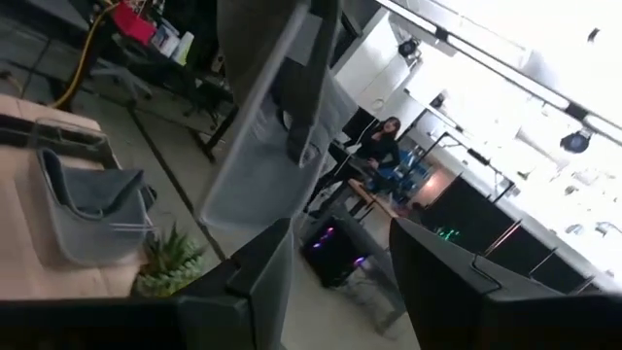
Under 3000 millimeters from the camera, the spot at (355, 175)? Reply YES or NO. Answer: NO
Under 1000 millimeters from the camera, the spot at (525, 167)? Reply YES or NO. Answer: NO
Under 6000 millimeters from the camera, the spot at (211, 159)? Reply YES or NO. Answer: YES
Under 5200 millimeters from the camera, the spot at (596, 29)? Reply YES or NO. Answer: YES
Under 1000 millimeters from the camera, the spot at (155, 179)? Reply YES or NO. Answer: NO
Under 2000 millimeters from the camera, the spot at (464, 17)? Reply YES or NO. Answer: NO
